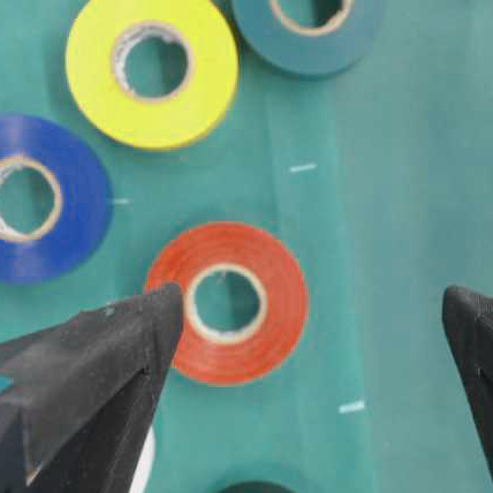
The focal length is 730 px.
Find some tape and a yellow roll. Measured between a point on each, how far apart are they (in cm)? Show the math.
Tape: pixel (228, 301), depth ≈ 35.8 cm
Yellow roll: pixel (152, 70), depth ≈ 34.8 cm
Offset across the image ≈ 11.5 cm
Depth offset = 35.8 - 34.8 = 1.0 cm
Distance = √(offset across the image² + depth offset²) = √(11.5² + 1.0²) = 11.5 cm
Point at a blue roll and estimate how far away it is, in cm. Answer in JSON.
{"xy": [21, 196], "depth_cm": 34.7}
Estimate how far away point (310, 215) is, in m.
0.360
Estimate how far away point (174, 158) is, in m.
0.354
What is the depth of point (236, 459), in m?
0.361
